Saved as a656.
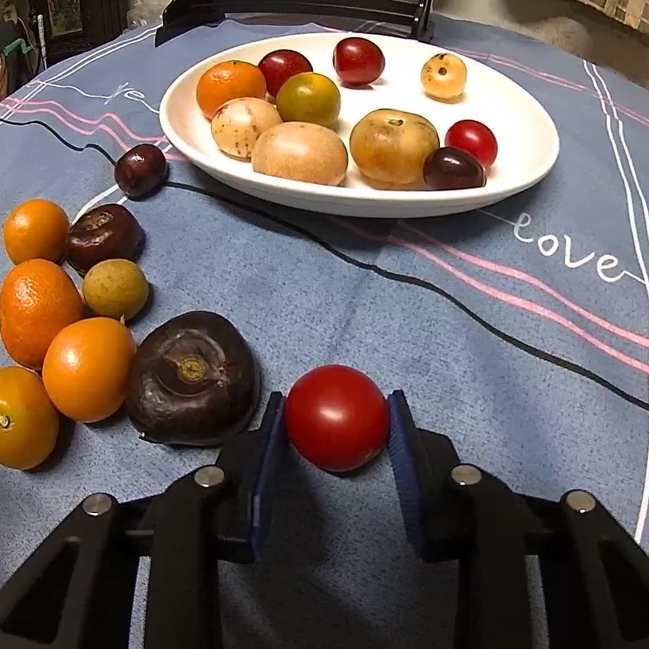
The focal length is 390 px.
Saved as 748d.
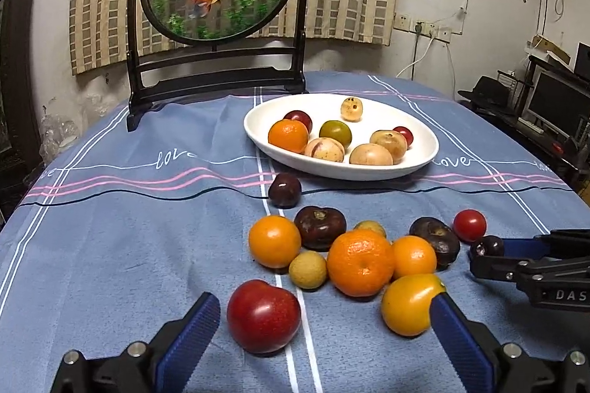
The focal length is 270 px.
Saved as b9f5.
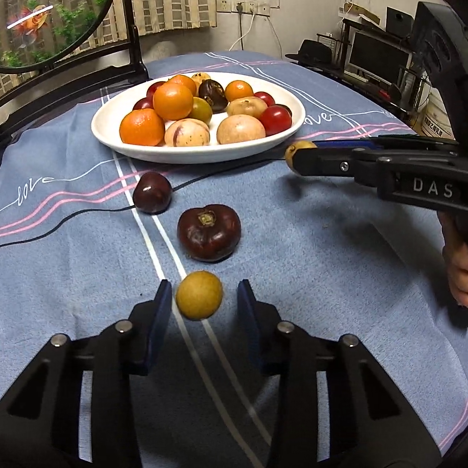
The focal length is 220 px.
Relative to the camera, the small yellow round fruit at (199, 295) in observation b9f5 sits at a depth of eleven centimetres.
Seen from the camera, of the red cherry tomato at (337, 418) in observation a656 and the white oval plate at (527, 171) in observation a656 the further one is the white oval plate.
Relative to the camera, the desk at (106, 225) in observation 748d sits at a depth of nineteen centimetres.
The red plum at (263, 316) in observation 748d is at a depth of thirteen centimetres.
